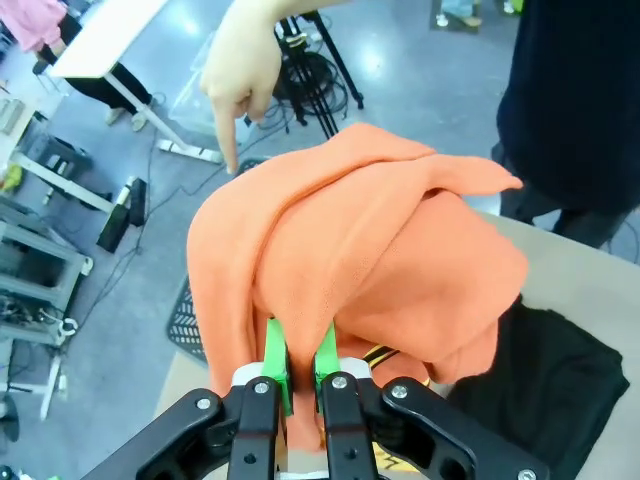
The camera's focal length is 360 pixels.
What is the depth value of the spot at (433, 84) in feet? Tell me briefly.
About 5ft from the camera.
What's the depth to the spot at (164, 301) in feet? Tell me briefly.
6ft.
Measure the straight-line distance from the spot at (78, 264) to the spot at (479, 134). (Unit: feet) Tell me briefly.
Estimated: 7ft.
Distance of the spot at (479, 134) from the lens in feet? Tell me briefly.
It's roughly 5ft from the lens.
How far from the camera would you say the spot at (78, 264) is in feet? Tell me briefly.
The spot at (78, 264) sits about 6ft away.
